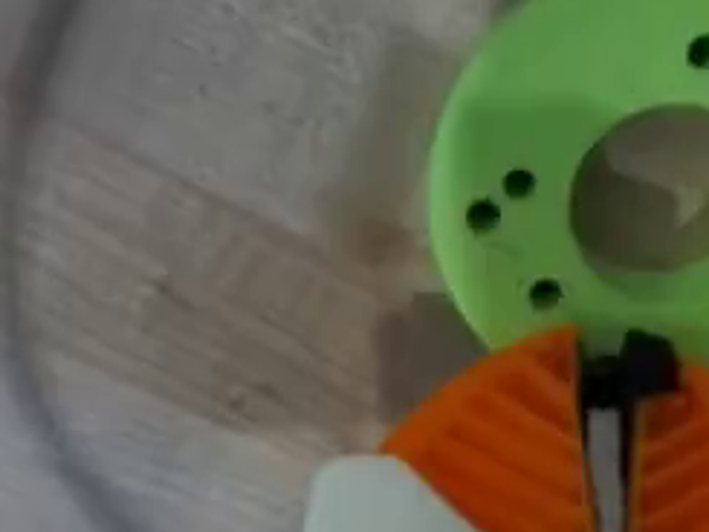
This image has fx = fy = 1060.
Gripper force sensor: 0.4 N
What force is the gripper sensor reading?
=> The gripper force sensor reads 0.4 N.
Looking at this photo, what's the depth of the spot at pixel (490,1) (cm)? Tell me briefly.
=> Roughly 19.7 centimeters from the viewpoint.
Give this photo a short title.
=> Gripper Reaching a Green Ring
Say which is nearer to the lens: the spot at pixel (667,261) or the spot at pixel (296,527). Answer in a sentence.
=> It's the spot at pixel (667,261).
What's the camera's distance to the lime-green disc @ (667,192) (cm)? Answer in a sentence.
=> The lime-green disc @ (667,192) sits about 20.1 centimeters away.
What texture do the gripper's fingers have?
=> They have slanted parallel ridges.
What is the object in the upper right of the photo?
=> It is a flat, round green piece with a large hole in the middle and smaller holes around it.
